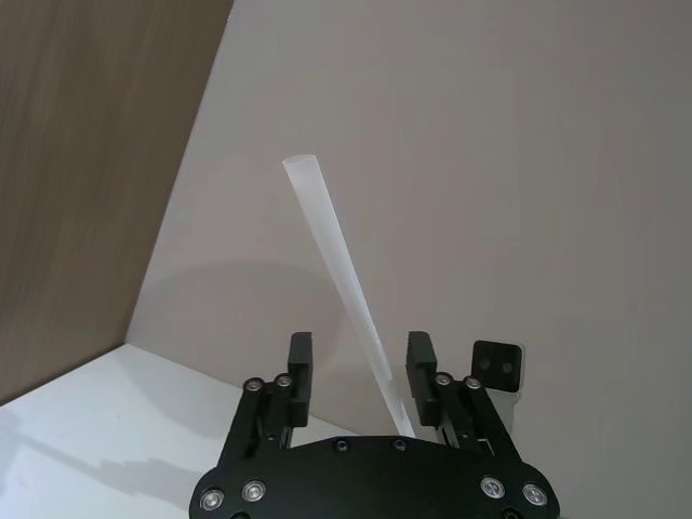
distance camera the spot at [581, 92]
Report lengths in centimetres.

approximately 60.2 cm

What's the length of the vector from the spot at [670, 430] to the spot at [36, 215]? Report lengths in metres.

approximately 0.926 m

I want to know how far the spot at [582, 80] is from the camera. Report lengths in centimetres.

approximately 59.9 cm

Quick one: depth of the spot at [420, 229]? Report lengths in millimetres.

approximately 662 mm

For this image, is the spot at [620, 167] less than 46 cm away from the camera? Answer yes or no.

no

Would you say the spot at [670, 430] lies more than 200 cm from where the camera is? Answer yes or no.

no

